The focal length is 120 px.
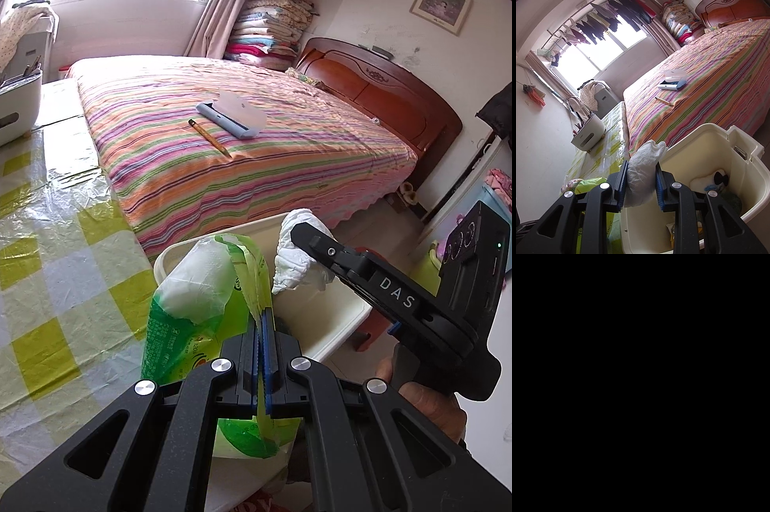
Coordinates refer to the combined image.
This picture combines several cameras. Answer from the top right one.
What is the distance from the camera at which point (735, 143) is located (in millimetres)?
140

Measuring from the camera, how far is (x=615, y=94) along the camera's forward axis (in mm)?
2522

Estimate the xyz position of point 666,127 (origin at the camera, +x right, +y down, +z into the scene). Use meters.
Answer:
(0.063, 0.001, 0.325)

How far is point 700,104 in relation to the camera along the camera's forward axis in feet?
1.036

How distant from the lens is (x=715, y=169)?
0.229 m

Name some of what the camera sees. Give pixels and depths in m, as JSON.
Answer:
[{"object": "crumpled white tissue wad", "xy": [644, 168], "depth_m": 0.100}]

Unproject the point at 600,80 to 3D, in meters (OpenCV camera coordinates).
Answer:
(-0.973, -1.088, 2.501)

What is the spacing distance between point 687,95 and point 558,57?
2.251 m

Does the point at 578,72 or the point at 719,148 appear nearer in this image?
the point at 719,148

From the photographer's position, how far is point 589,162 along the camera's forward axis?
1.616 feet

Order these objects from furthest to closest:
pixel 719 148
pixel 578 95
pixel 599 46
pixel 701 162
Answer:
1. pixel 599 46
2. pixel 578 95
3. pixel 701 162
4. pixel 719 148

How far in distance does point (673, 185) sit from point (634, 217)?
0.156m

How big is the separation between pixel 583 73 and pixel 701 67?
9.001 ft

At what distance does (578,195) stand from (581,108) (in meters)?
1.877

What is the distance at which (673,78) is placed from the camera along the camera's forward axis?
42.3 cm

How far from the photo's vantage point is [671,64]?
84.1 cm

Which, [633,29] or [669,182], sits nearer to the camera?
[669,182]

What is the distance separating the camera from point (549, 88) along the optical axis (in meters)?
1.378
